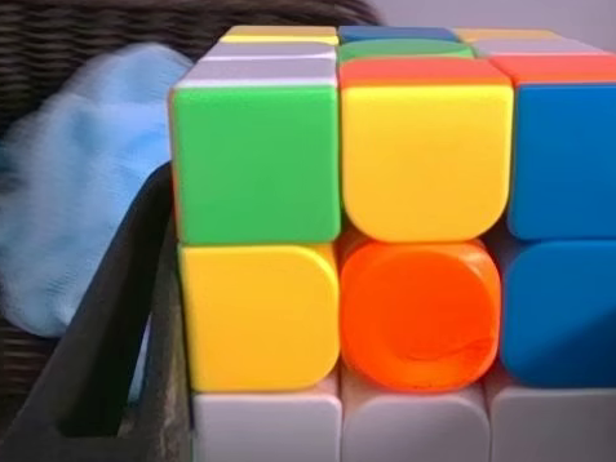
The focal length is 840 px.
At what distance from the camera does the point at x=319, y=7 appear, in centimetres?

Roughly 36.7 centimetres.

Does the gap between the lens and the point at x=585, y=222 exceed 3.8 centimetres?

Yes.

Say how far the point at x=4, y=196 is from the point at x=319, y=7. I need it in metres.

approx 0.158 metres

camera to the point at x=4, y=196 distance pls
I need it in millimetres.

Somewhere near 349 millimetres.

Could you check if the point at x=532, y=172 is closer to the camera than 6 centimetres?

No.

